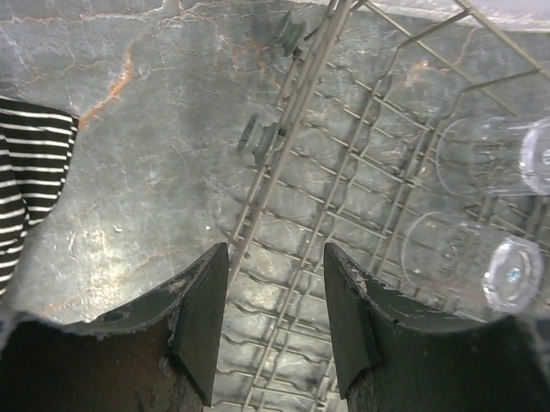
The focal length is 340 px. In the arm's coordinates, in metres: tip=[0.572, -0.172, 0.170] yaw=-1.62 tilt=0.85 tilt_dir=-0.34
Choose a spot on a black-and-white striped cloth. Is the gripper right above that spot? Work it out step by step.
Black-and-white striped cloth: at (37, 133)
Where the gripper would land: (222, 216)
Offset right in the image ≈ -0.129 m
Offset up in the image ≈ 0.065 m
Image right, in the arm's axes = (cos(yaw), sin(yaw)) = (cos(-1.62), sin(-1.62)) = (-0.049, -0.999)
Image up, in the arm's axes = (-sin(yaw), cos(yaw)) = (0.999, -0.049)
Move = offset right × image right + offset up × image up = -0.129 × (-0.049, -0.999) + 0.065 × (0.999, -0.049) = (0.071, 0.126) m
Target = tip + move = (0.572, -0.172) + (0.071, 0.126) = (0.643, -0.046) m
Length of the move = √(0.071² + 0.126²) = 0.145 m
Lined up (within 0.02 m)? 0.145 ≥ 0.02, so no
